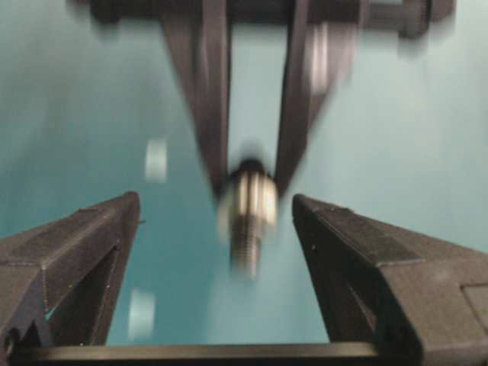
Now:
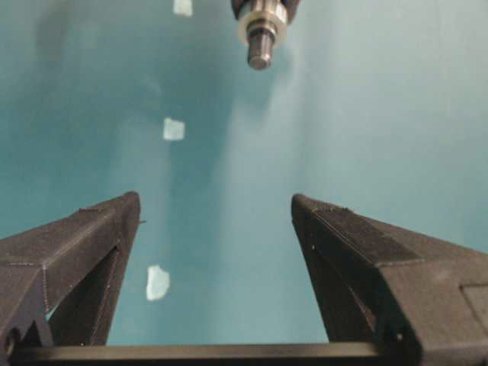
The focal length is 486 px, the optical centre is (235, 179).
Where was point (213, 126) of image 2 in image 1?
[190, 309]
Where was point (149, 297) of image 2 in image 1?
out of view
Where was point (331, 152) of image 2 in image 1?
hidden
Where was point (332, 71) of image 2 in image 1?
hidden
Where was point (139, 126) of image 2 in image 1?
hidden
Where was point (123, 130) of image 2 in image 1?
hidden
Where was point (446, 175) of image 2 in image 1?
out of view
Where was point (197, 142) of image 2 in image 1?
[169, 333]
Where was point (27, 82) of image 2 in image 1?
out of view
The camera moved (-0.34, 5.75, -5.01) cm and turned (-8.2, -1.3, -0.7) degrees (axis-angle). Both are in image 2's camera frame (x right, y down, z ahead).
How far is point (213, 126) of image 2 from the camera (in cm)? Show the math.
In image 1: (190, 309)
Lens distortion: small
Corrected for the turn = (190, 309) rotated by (8.2, 1.3, 0.7) degrees = (201, 236)
Disparity in y = 236 − 126 = 110 px
Pixels from centre = 236 − 179 = 57 px
Depth = (focal length × move down − pixels from centre × move ahead) ÷ disparity = (486 × 5.75 − 57 × (-5.01)) ÷ 110 = (2794.5 − (-285.57)) ÷ 110 = 3080.07 ÷ 110 = 28.0 cm
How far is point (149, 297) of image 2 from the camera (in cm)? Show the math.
In image 1: out of view, so can't triangulate
Depth by eye ≈ 24.5 cm
